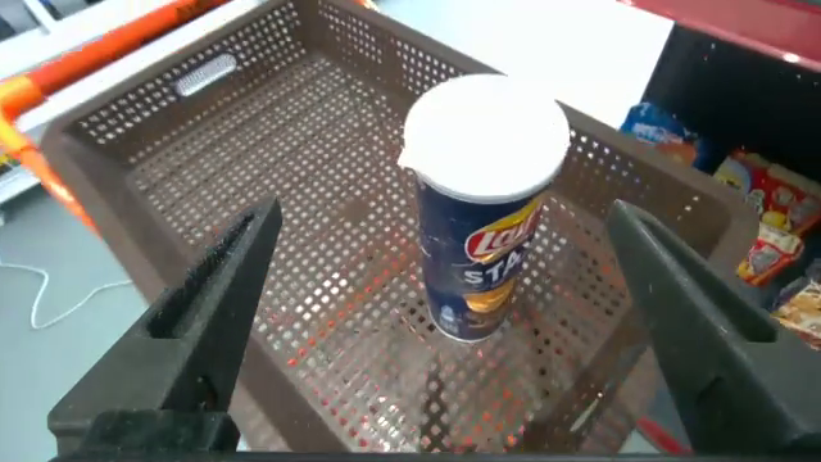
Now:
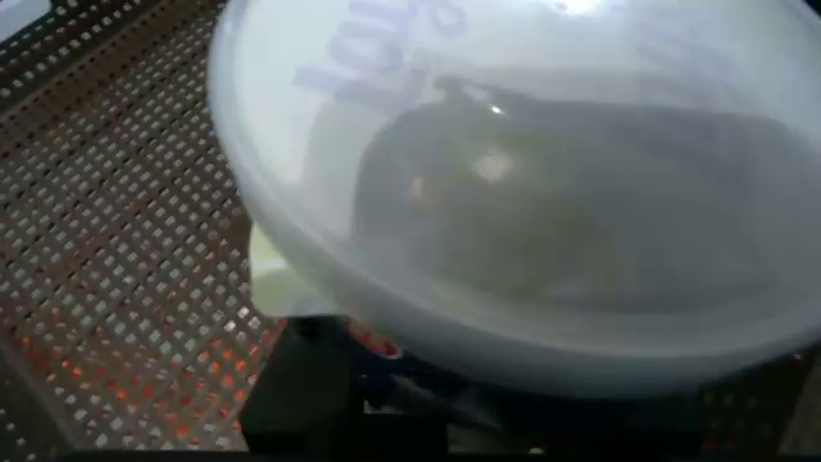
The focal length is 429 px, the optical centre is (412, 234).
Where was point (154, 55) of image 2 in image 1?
[296, 100]
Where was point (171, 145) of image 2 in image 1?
[303, 157]
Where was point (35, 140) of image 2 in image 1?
[216, 148]
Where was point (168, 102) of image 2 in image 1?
[303, 130]
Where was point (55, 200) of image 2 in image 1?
[226, 187]
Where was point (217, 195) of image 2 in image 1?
[331, 192]
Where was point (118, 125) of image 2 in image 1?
[269, 142]
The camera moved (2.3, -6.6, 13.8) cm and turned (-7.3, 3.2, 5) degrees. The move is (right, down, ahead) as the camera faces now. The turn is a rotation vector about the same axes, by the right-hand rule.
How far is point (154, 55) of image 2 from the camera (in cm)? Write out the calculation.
In image 1: (296, 100)
Lens distortion: small
Corrected for the turn = (296, 100) rotated by (7.3, -3.2, -5) degrees = (249, 47)
Shift in x = 249 - 154 = 95 px
Pixels from centre = 249 - 412 = -163 px
Depth = (focal length * move right - pixels from centre * move ahead) / shift = (429 * 2.3 - (-163) * 13.8) / 95 = (986.7 - (-2249.4)) / 95 = 3236.1 / 95 = 34.1 cm
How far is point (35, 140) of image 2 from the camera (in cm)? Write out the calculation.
In image 1: (216, 148)
Lens distortion: small
Corrected for the turn = (216, 148) rotated by (7.3, -3.2, -5) degrees = (169, 106)
Shift in x = 169 - 35 = 134 px
Pixels from centre = 169 - 412 = -243 px
Depth = (focal length * move right - pixels from centre * move ahead) / shift = (429 * 2.3 - (-243) * 13.8) / 134 = (986.7 - (-3353.4)) / 134 = 4340.1 / 134 = 32.4 cm
